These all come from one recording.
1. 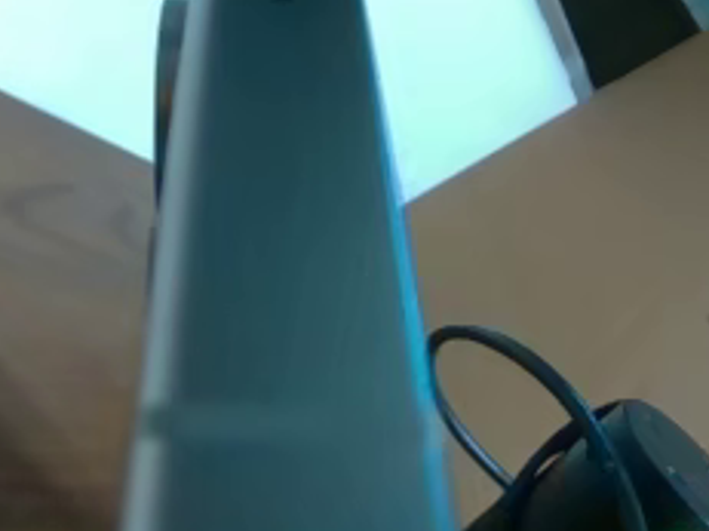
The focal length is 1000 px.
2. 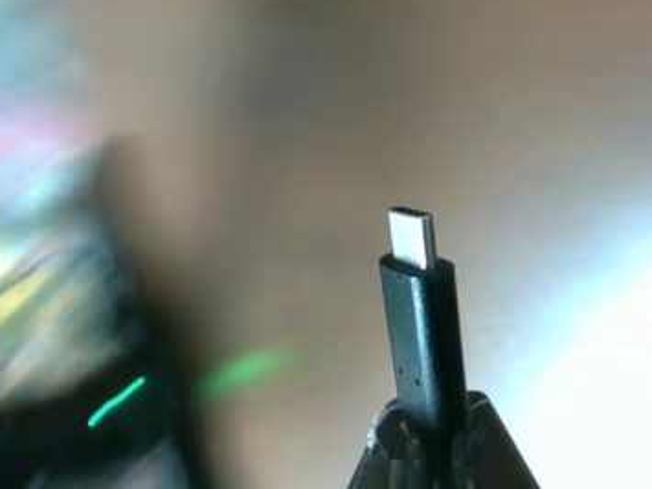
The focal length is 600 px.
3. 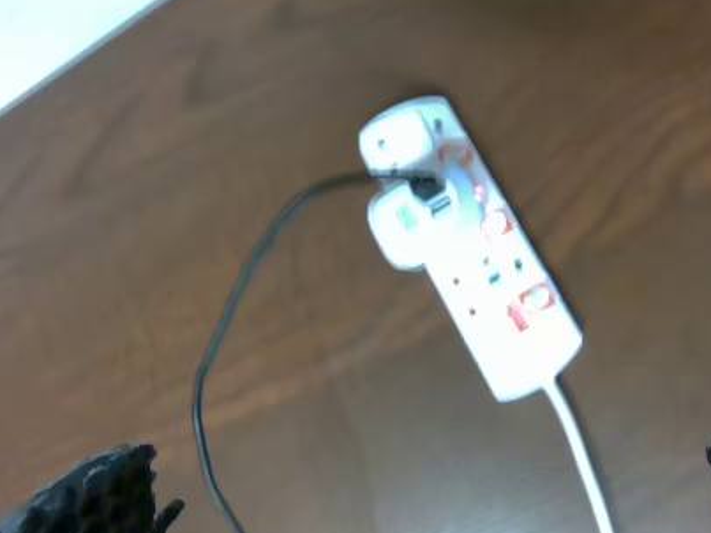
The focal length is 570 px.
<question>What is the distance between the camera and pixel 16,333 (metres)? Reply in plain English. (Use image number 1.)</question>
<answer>Maybe 0.568 meters.</answer>
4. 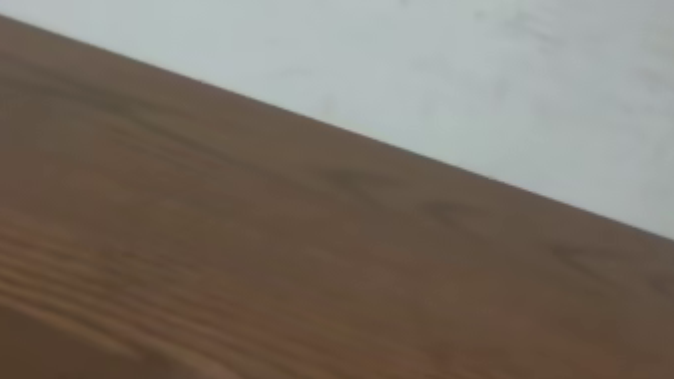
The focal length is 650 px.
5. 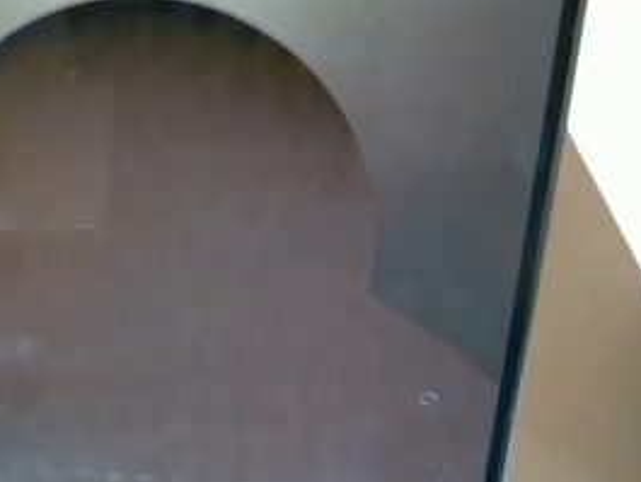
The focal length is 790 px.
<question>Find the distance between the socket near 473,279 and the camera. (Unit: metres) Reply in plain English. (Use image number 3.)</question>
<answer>Roughly 0.366 meters from the viewpoint.</answer>
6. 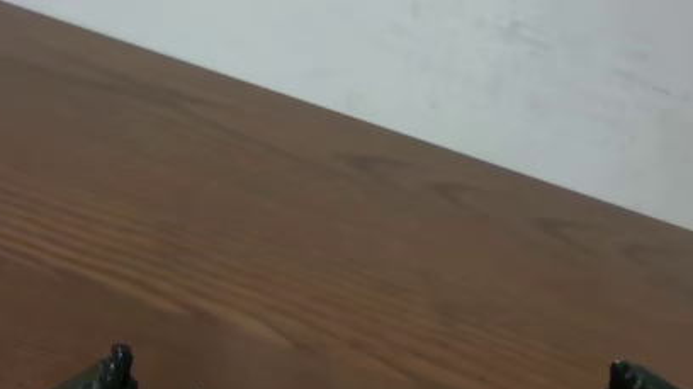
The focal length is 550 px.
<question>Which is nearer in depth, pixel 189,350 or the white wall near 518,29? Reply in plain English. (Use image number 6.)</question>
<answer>Pixel 189,350 is in front.</answer>
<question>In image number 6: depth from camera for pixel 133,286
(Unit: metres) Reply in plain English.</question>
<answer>About 0.325 meters.</answer>
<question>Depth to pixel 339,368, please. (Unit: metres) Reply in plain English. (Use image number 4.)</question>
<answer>Estimated at 0.347 meters.</answer>
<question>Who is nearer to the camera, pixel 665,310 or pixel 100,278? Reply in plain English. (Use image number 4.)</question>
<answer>That's pixel 100,278.</answer>
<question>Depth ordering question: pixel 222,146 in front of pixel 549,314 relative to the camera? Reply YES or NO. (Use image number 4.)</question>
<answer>NO.</answer>
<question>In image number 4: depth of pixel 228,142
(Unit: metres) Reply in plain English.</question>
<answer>Around 0.533 meters.</answer>
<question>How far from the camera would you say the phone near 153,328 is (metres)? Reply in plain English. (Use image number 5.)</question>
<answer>That's 0.077 meters.</answer>
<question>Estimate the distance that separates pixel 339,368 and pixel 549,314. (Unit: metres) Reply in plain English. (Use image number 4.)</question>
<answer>It's about 0.185 meters.</answer>
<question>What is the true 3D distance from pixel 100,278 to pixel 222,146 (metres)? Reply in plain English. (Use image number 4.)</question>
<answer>0.192 meters</answer>
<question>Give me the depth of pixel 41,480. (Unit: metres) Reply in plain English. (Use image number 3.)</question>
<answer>The camera is 0.494 meters from pixel 41,480.</answer>
